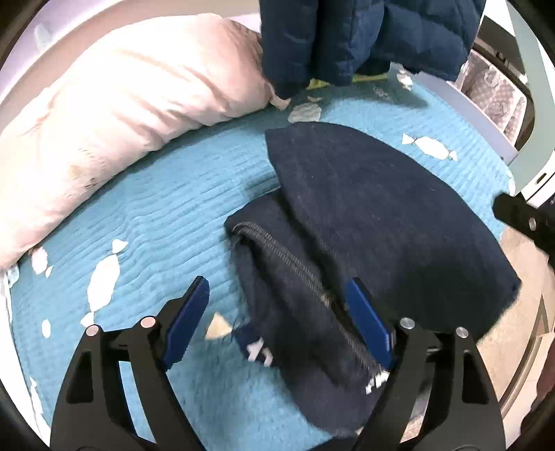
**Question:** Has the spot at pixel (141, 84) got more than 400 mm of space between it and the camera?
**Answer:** Nope

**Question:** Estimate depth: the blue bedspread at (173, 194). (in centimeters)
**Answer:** Depth: 24.7 cm.

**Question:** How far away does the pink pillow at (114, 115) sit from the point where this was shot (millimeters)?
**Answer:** I'd estimate 225 mm.

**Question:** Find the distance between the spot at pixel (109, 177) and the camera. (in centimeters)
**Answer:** I'd say 28.2 cm.

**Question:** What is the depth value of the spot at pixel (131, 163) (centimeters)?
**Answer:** Estimated at 29.5 cm.

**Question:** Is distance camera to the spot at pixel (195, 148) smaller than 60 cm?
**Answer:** Yep

